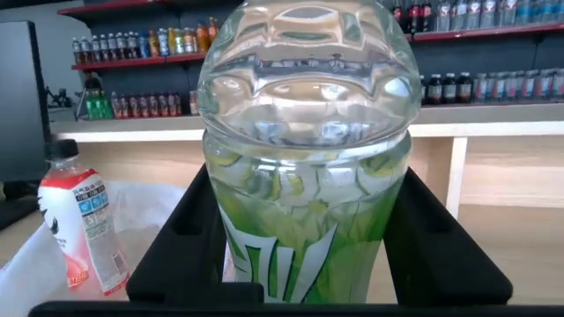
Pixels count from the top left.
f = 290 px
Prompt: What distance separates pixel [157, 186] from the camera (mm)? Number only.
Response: 465

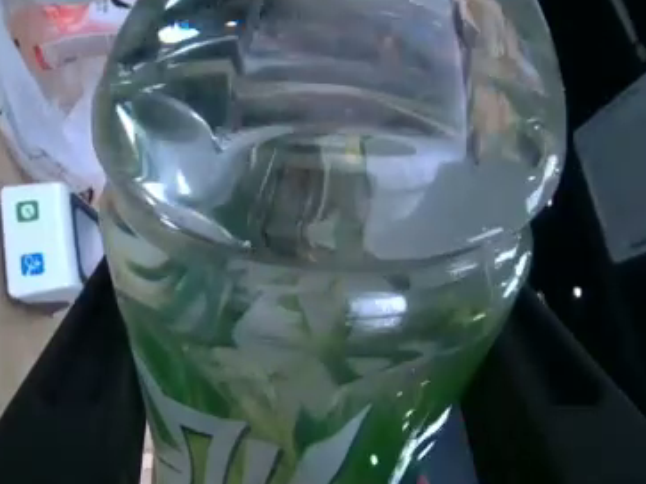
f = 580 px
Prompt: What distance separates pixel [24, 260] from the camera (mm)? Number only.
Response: 422

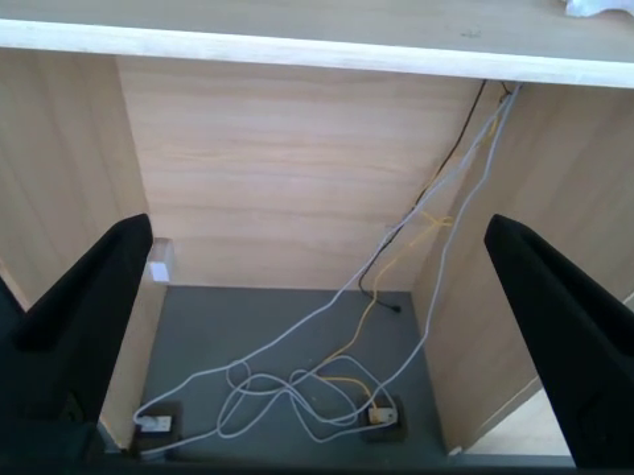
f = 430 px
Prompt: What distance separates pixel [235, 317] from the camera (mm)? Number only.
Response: 1224

